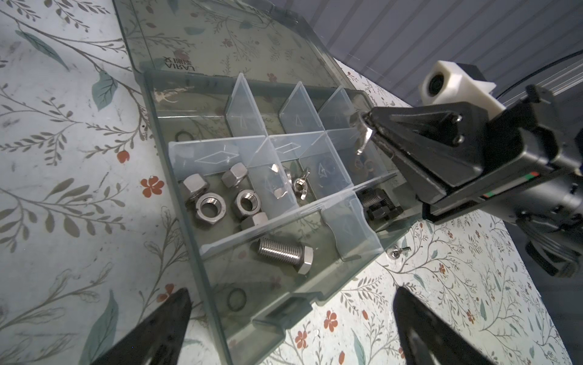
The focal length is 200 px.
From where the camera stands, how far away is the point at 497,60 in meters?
0.499

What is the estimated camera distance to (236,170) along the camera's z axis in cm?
17.9

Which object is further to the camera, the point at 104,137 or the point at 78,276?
the point at 104,137

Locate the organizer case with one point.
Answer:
(205,284)

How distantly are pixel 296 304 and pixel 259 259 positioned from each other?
5.1 cm

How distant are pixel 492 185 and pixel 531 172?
0.059 feet

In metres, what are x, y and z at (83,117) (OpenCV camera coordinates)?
(-0.162, -0.047, 0.159)

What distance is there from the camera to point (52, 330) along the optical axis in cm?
11.3

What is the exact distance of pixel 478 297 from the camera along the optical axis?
0.348 meters

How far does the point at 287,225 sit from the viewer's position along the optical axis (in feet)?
0.700

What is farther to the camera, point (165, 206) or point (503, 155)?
point (165, 206)

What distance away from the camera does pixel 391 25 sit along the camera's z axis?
42.1cm

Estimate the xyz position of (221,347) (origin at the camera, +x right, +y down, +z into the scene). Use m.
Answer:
(-0.037, 0.082, 0.109)

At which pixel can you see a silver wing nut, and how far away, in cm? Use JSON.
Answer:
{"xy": [367, 132], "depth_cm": 15.6}

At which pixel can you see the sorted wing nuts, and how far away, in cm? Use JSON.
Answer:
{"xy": [300, 186], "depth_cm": 24.2}

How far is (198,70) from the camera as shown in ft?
0.764

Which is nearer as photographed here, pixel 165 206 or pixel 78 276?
pixel 78 276

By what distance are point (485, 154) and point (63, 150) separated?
0.287 metres

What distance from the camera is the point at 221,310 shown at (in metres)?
0.155

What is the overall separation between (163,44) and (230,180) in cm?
16.9
